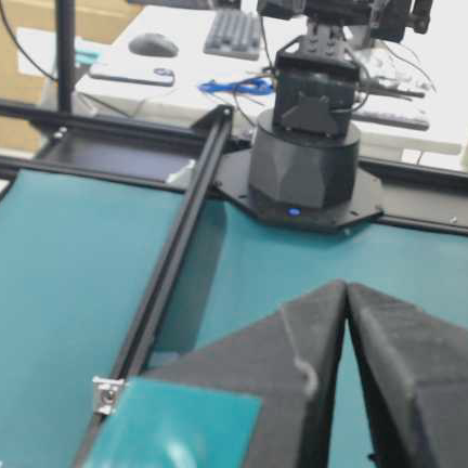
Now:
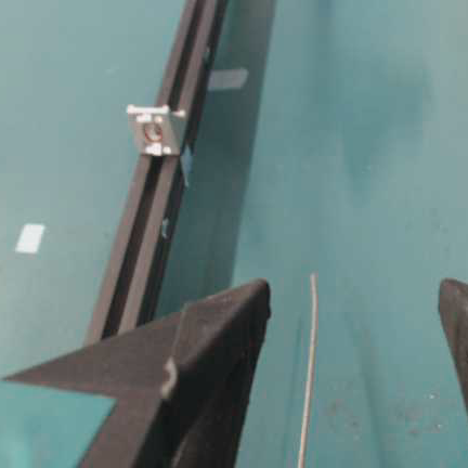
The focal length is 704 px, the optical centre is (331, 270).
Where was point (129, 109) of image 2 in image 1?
[95, 380]
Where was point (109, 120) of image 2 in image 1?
[65, 383]
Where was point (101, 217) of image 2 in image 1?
[48, 458]
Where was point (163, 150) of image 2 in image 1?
[112, 411]
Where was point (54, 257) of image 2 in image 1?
out of view
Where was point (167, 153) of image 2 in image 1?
[114, 414]
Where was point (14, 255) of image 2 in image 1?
out of view
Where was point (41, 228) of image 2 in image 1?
out of view
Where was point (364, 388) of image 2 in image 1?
out of view
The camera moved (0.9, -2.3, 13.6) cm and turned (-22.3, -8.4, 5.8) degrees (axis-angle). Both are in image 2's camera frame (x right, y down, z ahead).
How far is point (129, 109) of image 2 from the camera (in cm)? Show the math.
In image 1: (95, 380)
Lens distortion: small
Corrected for the turn = (95, 380) rotated by (22.3, 8.4, -5.8) degrees = (202, 121)
Shift in x = 202 - 129 = 73 px
Pixels from centre = 202 - 331 = -129 px
Depth = (focal length · move right - pixels from centre · move ahead) / shift = (704 · 0.9 - (-129) · 13.6) / 73 = (633.6 - (-1754.4)) / 73 = 2388 / 73 = 32.7 cm
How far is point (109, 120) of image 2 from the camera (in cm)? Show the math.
In image 1: (65, 383)
Lens distortion: small
Corrected for the turn = (65, 383) rotated by (22.3, 8.4, -5.8) degrees = (175, 127)
Shift in x = 175 - 109 = 66 px
Pixels from centre = 175 - 331 = -156 px
Depth = (focal length · move right - pixels from centre · move ahead) / shift = (704 · 0.9 - (-156) · 13.6) / 66 = (633.6 - (-2121.6)) / 66 = 2755.2 / 66 = 41.7 cm
